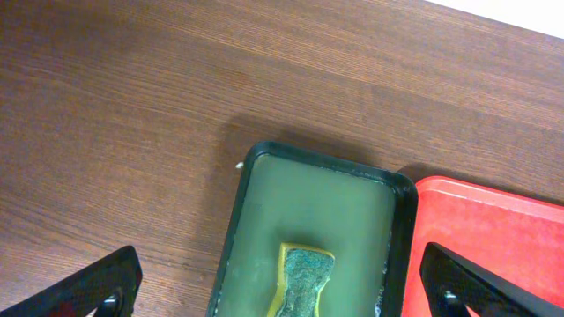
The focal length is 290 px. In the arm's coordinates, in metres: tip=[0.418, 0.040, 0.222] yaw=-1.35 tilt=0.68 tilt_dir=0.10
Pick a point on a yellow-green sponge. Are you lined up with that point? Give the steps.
Yellow-green sponge: pixel (306, 262)
Going straight down, the gripper lands at: (262, 233)
Gap right in the picture ≈ 0.046 m
Gap up in the picture ≈ -0.029 m
Picture right, in the arm's axes = (cos(yaw), sin(yaw)) = (cos(-1.35), sin(-1.35)) = (0.219, -0.976)
Picture up, in the arm's axes = (-sin(yaw), cos(yaw)) = (0.976, 0.219)
Move = gap right * picture right + gap up * picture up = 0.046 * (0.219, -0.976) + (-0.029) * (0.976, 0.219) = (-0.018, -0.051) m
Goal = tip + move = (0.418, 0.040) + (-0.018, -0.051) = (0.400, -0.011) m
Length of the move = sqrt((-0.018)^2 + (-0.051)^2) = 0.054 m
Lined up (within 0.02 m)? 0.054 >= 0.02, so no
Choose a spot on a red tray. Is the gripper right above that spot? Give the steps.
Red tray: pixel (498, 227)
Going straight down, the gripper lands at: (262, 233)
Gap right in the picture ≈ 0.290 m
Gap up in the picture ≈ 0.008 m
Picture right, in the arm's axes = (cos(yaw), sin(yaw)) = (cos(-1.35), sin(-1.35)) = (0.219, -0.976)
Picture up, in the arm's axes = (-sin(yaw), cos(yaw)) = (0.976, 0.219)
Move = gap right * picture right + gap up * picture up = 0.290 * (0.219, -0.976) + 0.008 * (0.976, 0.219) = (0.071, -0.281) m
Goal = tip + move = (0.418, 0.040) + (0.071, -0.281) = (0.489, -0.241) m
Length of the move = sqrt(0.071^2 + (-0.281)^2) = 0.290 m
Lined up (within 0.02 m)? 0.290 >= 0.02, so no
